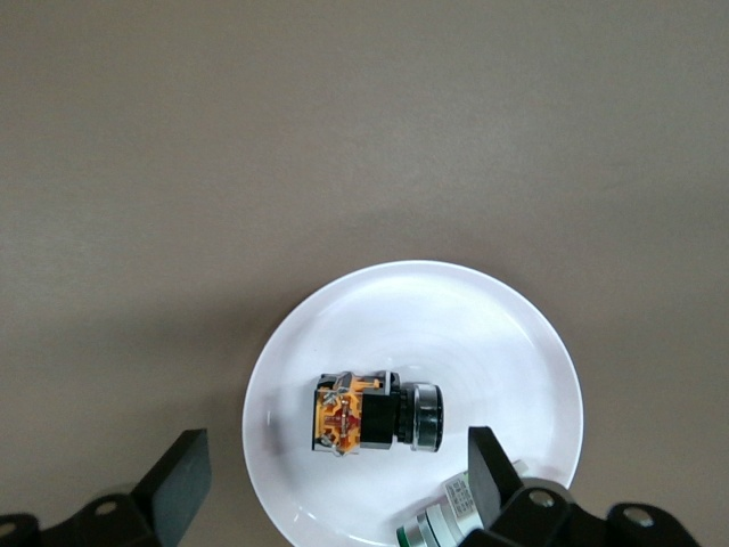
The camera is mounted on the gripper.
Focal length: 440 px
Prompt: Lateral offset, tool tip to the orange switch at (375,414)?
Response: Right 1.6 cm.

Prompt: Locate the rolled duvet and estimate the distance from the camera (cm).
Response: No rolled duvet in view, so I can't say.

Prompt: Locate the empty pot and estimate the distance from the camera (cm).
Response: I can't tell, because I don't see any empty pot.

